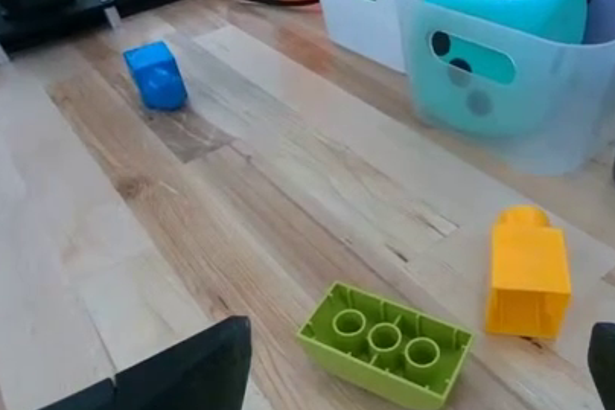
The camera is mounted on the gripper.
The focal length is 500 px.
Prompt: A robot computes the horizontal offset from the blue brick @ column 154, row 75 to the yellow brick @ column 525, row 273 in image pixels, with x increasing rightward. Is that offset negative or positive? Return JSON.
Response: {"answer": "positive"}

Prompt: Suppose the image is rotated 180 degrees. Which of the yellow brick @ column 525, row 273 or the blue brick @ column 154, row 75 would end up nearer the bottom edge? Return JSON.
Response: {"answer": "the blue brick"}

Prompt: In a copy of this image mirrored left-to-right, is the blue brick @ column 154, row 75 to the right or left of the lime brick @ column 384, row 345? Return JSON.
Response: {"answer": "right"}

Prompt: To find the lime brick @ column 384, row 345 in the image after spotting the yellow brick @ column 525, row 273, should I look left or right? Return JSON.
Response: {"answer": "left"}

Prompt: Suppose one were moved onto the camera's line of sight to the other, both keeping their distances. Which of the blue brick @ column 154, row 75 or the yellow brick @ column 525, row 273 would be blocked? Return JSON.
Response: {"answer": "the blue brick"}

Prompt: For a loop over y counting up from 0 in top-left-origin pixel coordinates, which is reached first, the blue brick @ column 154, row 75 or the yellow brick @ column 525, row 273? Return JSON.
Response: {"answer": "the blue brick"}

